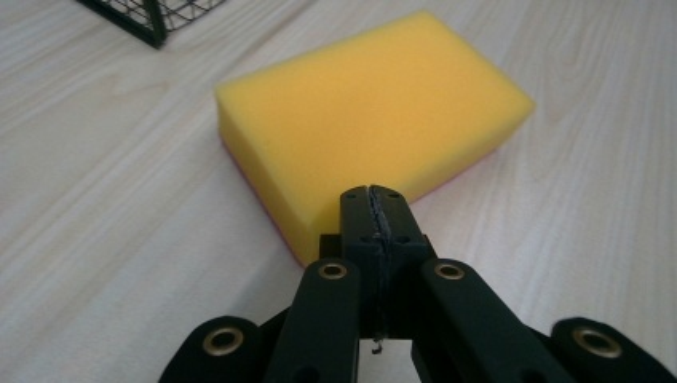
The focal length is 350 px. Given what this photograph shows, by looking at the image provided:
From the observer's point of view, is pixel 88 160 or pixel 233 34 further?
pixel 233 34

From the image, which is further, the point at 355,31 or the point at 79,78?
the point at 355,31

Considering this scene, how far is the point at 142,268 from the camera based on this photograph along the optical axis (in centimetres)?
12.1

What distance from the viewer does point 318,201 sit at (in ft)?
0.314

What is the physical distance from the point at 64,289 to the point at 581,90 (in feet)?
0.859

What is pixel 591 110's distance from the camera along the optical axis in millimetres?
190

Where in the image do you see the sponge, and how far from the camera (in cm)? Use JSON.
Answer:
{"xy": [376, 112], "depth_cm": 12.2}

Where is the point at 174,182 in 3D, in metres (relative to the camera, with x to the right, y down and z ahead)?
(-0.065, -0.004, 0.137)

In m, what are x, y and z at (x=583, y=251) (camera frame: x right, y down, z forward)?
(0.105, 0.025, 0.147)

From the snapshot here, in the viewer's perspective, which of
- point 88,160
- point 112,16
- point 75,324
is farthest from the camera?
point 112,16

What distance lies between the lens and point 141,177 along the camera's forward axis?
0.137 metres

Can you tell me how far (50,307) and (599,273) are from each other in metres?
0.205

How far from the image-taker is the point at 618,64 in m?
0.214

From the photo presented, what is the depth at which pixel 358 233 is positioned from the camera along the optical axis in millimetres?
81

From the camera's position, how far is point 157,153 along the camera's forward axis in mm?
142

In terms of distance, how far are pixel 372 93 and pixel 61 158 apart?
125 mm

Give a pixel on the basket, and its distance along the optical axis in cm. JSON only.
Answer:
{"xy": [152, 16], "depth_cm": 15.5}

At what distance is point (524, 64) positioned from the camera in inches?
7.94

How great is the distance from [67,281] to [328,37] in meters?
0.162
